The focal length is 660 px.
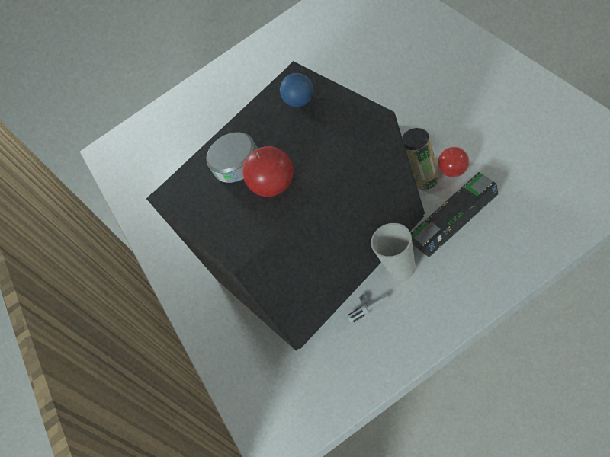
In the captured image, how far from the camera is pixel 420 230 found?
48.55 inches

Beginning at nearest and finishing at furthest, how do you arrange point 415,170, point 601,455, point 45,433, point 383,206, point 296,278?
point 296,278
point 383,206
point 415,170
point 601,455
point 45,433

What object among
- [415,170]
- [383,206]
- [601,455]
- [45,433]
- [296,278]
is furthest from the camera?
[45,433]

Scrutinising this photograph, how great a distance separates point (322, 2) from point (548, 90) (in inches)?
26.68

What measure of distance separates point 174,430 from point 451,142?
2.587 ft

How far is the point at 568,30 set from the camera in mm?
2513

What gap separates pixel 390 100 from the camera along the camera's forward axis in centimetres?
148.9

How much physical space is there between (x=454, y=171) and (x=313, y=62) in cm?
53.6

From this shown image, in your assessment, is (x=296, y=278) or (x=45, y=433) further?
(x=45, y=433)

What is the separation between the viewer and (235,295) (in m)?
1.298

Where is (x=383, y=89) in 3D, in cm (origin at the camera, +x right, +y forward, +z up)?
(17.9, 151.4, 31.8)

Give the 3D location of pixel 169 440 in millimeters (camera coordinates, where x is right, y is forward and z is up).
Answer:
(-237, 1162, -372)

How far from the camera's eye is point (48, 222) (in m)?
1.380

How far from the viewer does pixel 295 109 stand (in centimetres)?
114.0

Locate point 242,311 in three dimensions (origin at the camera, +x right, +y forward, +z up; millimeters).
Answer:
(-122, 1303, -164)

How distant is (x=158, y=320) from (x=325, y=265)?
759mm

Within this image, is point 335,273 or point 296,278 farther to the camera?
point 335,273

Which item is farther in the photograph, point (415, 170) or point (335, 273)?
point (415, 170)

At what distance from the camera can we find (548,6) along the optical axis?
2612 millimetres

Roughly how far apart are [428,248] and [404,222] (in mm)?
71

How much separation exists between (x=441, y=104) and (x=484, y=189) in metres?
0.279

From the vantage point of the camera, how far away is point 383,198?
1161 millimetres

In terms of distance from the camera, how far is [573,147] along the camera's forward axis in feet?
4.173
